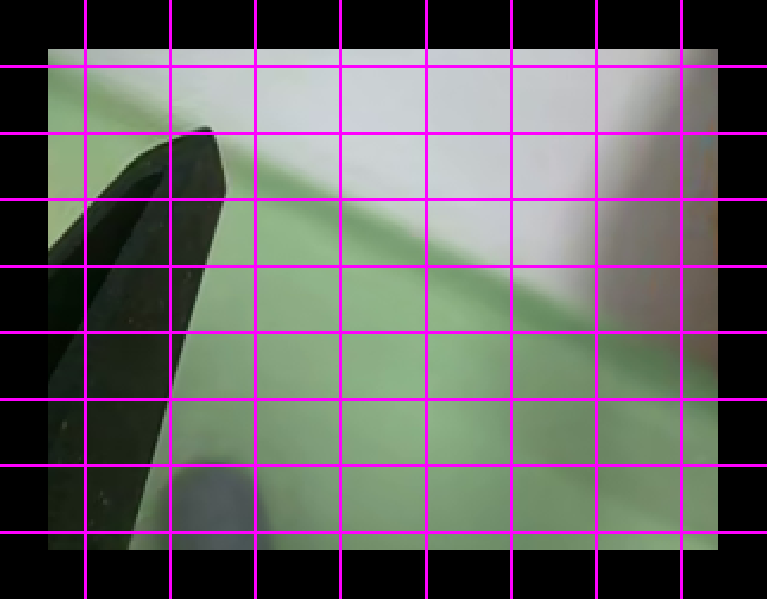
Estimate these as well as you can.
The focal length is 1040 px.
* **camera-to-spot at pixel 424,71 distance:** 36.6 cm
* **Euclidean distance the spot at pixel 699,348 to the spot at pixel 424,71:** 14.1 cm
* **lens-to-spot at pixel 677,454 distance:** 27.8 cm
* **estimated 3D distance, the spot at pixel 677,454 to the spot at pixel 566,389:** 3.5 cm
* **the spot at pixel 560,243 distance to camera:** 32.3 cm
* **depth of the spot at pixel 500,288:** 30.0 cm
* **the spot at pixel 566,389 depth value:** 28.8 cm
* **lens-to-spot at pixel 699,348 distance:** 30.2 cm
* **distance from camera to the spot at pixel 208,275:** 30.1 cm
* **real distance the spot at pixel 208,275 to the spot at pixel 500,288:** 8.3 cm
